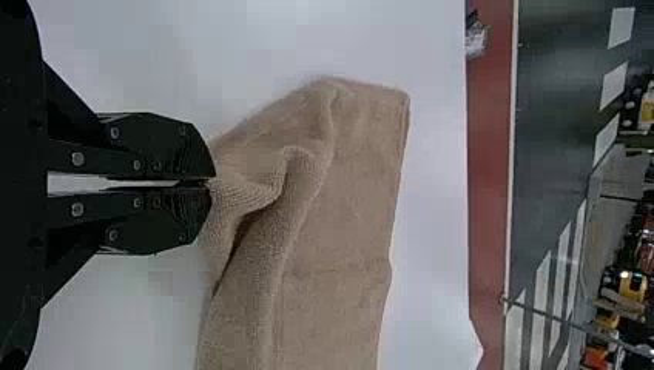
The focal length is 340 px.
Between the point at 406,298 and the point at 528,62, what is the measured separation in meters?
3.18

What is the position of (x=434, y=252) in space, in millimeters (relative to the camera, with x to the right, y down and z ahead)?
(164, 105, 512)

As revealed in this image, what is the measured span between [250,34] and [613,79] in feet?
24.37

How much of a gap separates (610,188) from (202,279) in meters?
8.20

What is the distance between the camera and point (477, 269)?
280.0cm

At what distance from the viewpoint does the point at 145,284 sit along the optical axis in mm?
237

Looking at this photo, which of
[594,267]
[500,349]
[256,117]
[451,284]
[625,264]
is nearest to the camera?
[256,117]

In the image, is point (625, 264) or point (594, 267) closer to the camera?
point (594, 267)

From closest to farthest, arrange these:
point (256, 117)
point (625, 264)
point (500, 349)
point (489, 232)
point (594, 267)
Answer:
point (256, 117) < point (489, 232) < point (500, 349) < point (594, 267) < point (625, 264)

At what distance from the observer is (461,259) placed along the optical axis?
1.858ft

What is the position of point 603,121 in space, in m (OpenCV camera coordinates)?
(4.653, -1.053, 5.559)

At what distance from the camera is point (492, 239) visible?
115.87 inches

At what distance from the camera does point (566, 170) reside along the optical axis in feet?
14.28

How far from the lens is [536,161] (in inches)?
134.89

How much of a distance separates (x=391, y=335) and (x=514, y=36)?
2.92 metres

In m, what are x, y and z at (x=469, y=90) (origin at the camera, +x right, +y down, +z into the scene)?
(0.968, -0.635, 2.260)

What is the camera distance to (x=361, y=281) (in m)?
0.40

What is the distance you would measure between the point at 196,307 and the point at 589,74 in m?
5.78

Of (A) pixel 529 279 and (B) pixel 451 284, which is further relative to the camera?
(A) pixel 529 279

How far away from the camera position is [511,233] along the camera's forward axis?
3.24 metres

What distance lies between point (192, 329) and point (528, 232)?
4084mm

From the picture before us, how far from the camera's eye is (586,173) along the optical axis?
5.25 m
